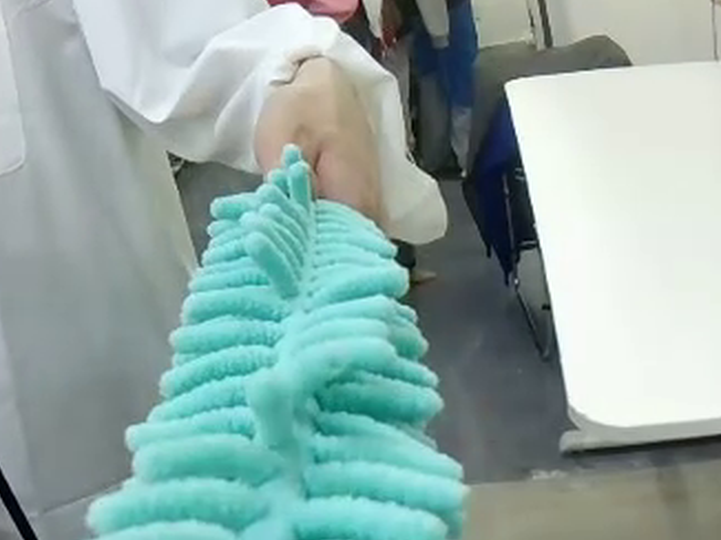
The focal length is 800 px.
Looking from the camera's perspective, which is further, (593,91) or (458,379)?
(458,379)

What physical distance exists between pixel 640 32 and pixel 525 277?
166.3 centimetres

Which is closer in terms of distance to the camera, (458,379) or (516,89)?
(516,89)

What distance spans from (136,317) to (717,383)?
474 millimetres

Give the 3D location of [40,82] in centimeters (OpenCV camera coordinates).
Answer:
(-24.6, -15.2, 58.0)

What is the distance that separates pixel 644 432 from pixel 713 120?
0.77 meters

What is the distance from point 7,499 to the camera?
0.45 meters

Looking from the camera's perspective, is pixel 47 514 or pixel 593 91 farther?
pixel 593 91

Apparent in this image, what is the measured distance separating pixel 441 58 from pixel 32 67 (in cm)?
285.2

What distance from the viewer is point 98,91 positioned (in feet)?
1.97

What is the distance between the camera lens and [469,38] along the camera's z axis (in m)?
3.31

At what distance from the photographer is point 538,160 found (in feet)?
3.54

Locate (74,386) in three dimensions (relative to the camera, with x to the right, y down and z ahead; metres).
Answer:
(-0.243, 0.097, 0.641)

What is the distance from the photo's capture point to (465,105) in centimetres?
338.5

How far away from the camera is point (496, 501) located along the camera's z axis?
164.7 cm

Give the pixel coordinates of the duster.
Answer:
[295,463]

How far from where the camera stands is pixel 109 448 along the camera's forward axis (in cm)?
67.0

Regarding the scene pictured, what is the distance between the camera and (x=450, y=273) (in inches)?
105.51
